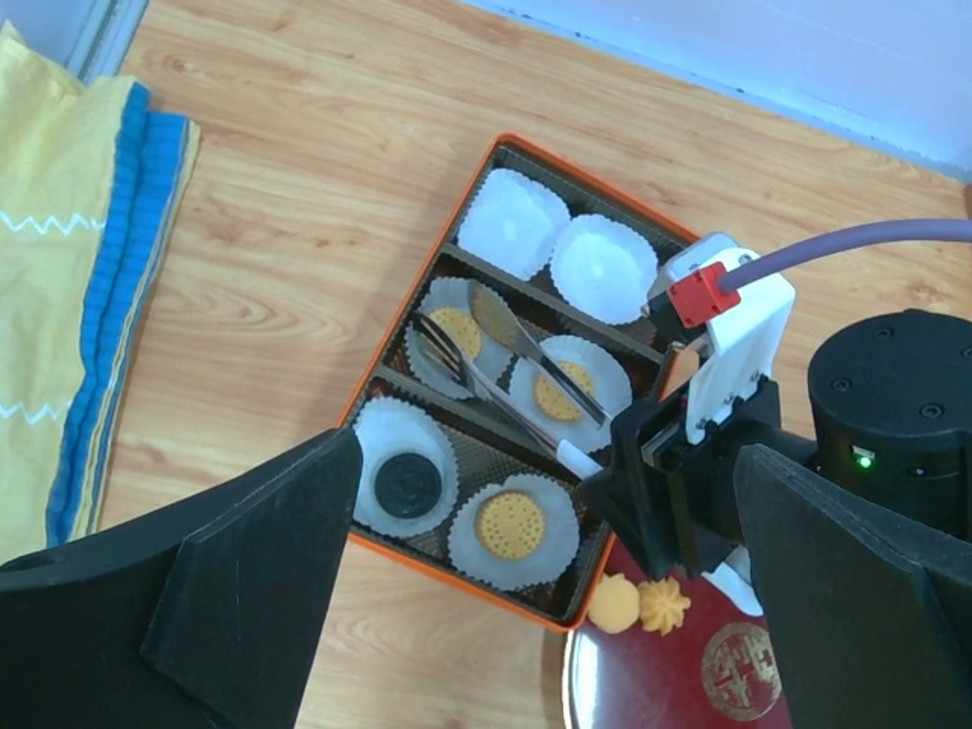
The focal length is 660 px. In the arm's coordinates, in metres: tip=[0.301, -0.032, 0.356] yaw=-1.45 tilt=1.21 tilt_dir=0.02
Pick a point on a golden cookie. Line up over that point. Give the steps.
Golden cookie: at (511, 517)
Going straight down, the gripper lands at: (421, 543)
Gap right in the image ≈ 0.062 m
Gap up in the image ≈ 0.021 m
Image right, in the arm's axes = (cos(yaw), sin(yaw)) = (cos(-1.45), sin(-1.45)) = (0.121, -0.993)
Image up, in the arm's axes = (-sin(yaw), cos(yaw)) = (0.993, 0.121)
Move = gap right × image right + gap up × image up = 0.062 × (0.121, -0.993) + 0.021 × (0.993, 0.121) = (0.028, -0.059) m
New position = tip + move = (0.301, -0.032) + (0.028, -0.059) = (0.329, -0.091) m
Distance to move = √(0.028² + (-0.059)²) = 0.065 m
Lined up before moving (within 0.02 m)? 0.065 ≥ 0.02, so no
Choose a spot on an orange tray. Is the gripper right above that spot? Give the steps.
Orange tray: at (497, 451)
Going straight down, the gripper lands at: (421, 543)
Gap right in the image ≈ 0.049 m
Gap up in the image ≈ 0.068 m
Image right, in the arm's axes = (cos(yaw), sin(yaw)) = (cos(-1.45), sin(-1.45)) = (0.121, -0.993)
Image up, in the arm's axes = (-sin(yaw), cos(yaw)) = (0.993, 0.121)
Move = gap right × image right + gap up × image up = 0.049 × (0.121, -0.993) + 0.068 × (0.993, 0.121) = (0.073, -0.040) m
New position = tip + move = (0.301, -0.032) + (0.073, -0.040) = (0.374, -0.072) m
Distance to move = √(0.073² + (-0.040)²) = 0.083 m
Lined up (within 0.02 m)? 0.083 ≥ 0.02, so no
